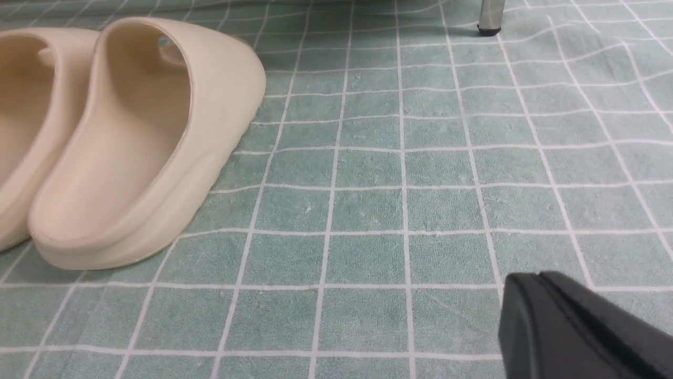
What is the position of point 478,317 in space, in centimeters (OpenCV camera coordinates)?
(7.3, 6.4, 24.7)

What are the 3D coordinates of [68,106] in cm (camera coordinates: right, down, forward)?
(-19.0, -6.1, 33.8)

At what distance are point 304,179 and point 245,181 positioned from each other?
0.139ft

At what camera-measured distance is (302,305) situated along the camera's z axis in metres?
0.26

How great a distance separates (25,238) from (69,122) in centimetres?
8.4

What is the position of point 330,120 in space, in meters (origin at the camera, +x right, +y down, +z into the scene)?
(-0.005, -0.059, 0.383)

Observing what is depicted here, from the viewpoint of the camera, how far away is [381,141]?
1.173ft

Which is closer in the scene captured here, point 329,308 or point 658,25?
point 329,308

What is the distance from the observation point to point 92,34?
15.04 inches

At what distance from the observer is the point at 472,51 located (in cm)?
44.1

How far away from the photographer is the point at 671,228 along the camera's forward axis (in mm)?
274

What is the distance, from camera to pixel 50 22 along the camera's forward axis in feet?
1.85

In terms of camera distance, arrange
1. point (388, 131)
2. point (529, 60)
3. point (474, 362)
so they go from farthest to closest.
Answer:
1. point (529, 60)
2. point (388, 131)
3. point (474, 362)

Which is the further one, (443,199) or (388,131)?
(388,131)

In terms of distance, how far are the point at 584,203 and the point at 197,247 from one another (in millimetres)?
241

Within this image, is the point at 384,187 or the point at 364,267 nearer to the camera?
the point at 364,267

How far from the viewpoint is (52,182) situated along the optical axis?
0.30m

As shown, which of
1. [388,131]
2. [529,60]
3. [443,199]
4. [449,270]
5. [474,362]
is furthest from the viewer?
[529,60]

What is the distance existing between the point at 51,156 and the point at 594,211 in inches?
13.73

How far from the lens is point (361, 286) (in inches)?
10.48

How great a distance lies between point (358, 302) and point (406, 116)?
0.573 feet

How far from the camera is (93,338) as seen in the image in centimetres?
25.7

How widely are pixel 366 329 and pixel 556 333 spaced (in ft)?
0.56
